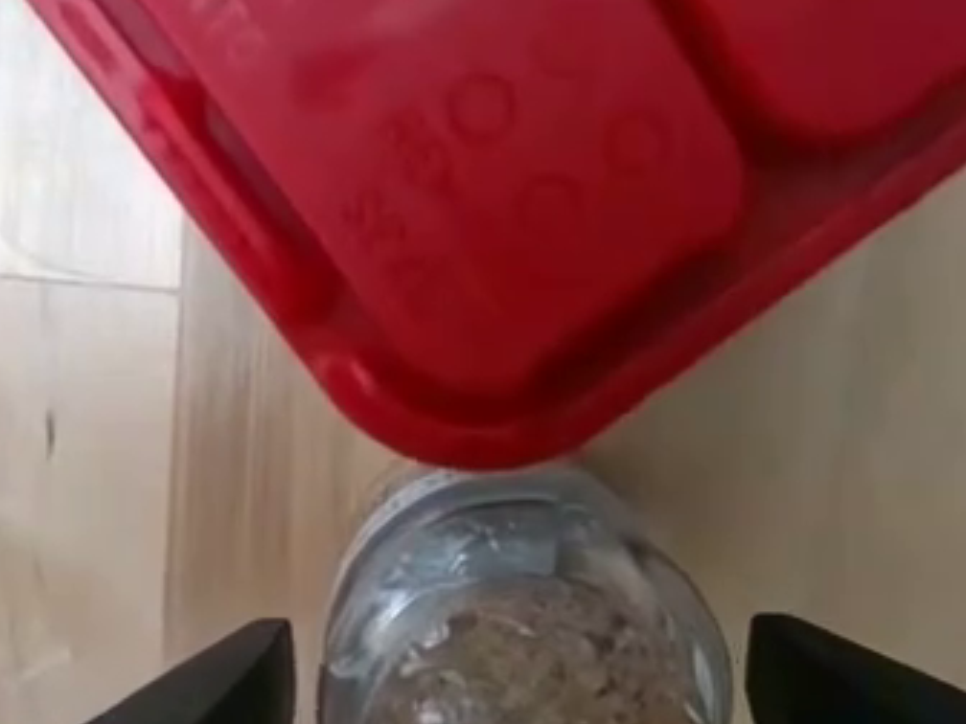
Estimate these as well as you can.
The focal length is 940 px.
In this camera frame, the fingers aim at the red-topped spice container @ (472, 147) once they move up.
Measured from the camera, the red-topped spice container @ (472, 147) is 44 mm away.
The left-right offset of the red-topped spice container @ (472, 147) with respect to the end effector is 7 mm left.
